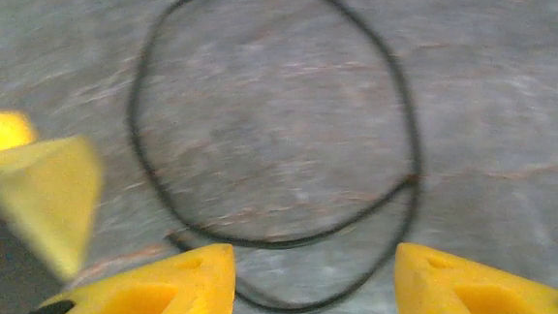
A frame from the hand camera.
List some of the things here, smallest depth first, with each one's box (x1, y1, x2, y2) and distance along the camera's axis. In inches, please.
- yellow block: [0, 137, 102, 279], 3.8 in
- yellow block: [0, 111, 37, 151], 6.1 in

